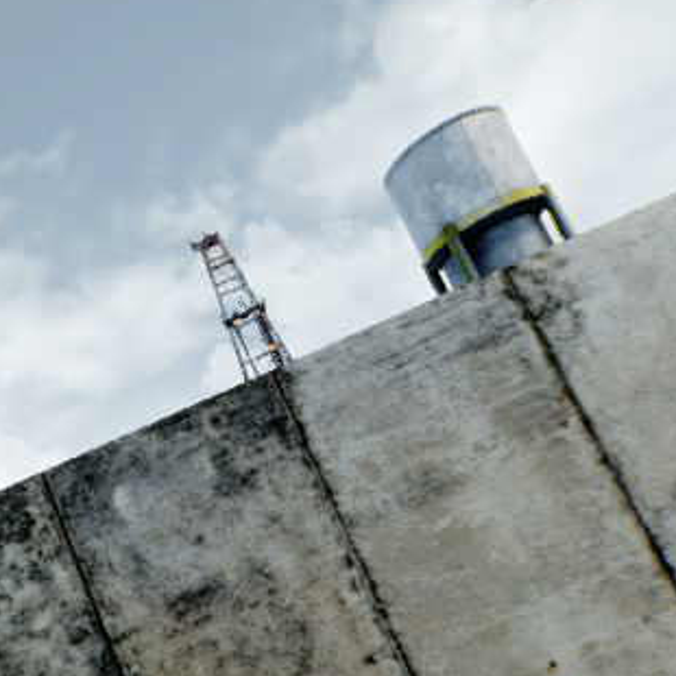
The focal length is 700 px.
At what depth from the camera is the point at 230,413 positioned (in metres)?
3.33

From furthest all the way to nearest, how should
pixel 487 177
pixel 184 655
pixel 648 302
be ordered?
1. pixel 487 177
2. pixel 648 302
3. pixel 184 655

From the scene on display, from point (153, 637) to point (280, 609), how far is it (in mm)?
609

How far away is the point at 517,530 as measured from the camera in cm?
330

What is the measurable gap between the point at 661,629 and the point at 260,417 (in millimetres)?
2003

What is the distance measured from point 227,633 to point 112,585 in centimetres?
59

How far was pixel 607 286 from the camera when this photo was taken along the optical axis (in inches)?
145

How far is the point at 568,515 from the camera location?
3.35 m

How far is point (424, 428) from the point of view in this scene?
11.2 feet

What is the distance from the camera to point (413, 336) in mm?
3525

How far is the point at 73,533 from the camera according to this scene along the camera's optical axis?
3.08m

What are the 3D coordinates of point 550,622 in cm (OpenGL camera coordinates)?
(93, -129, -320)

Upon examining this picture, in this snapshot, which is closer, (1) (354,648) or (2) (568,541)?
(1) (354,648)

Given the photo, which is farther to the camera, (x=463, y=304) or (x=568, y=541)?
(x=463, y=304)

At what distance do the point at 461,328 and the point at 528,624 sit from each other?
1.40 meters

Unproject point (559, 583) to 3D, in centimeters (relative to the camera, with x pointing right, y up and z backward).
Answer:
(97, -113, -325)

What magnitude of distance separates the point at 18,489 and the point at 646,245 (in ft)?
10.5

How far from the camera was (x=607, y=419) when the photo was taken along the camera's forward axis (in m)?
3.50

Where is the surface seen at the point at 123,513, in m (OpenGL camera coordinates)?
(-1.03, -0.84, -3.13)

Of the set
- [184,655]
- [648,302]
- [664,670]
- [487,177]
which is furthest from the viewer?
[487,177]

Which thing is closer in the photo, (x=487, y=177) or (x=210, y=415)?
(x=210, y=415)

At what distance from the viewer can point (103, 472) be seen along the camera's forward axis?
125 inches

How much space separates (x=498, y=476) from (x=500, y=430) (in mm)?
215
